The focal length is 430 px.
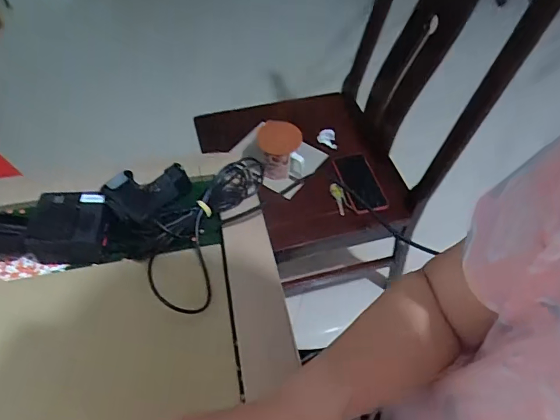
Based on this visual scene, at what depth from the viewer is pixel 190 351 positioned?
1.387 ft

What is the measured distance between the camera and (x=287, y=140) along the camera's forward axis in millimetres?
1005

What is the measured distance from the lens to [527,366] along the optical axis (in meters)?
0.269

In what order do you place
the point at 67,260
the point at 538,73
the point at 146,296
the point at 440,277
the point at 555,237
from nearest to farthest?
the point at 555,237 → the point at 440,277 → the point at 146,296 → the point at 67,260 → the point at 538,73

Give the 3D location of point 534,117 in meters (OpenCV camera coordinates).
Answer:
(0.466, -0.169, 0.793)

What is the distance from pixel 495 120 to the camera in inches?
30.33

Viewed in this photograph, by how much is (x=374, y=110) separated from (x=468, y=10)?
0.277 meters

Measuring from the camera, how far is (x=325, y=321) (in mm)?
1472

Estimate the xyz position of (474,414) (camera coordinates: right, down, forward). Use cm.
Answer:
(13.6, 14.3, 30.3)

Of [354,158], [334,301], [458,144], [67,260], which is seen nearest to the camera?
[67,260]

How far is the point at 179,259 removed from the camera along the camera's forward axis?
0.486m

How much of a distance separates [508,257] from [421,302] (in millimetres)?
85

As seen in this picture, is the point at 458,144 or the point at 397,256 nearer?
the point at 458,144

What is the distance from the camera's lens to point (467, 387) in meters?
0.318

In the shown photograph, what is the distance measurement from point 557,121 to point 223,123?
74.7cm

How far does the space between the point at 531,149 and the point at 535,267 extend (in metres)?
0.689

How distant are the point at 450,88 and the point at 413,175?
0.638ft

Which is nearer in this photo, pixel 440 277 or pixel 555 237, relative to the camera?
pixel 555 237

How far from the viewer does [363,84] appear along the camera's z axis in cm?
114.8

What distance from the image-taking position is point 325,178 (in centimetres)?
100.4

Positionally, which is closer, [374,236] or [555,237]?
[555,237]

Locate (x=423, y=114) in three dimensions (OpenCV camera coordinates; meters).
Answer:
(0.291, -0.193, 0.878)

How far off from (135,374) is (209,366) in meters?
0.077
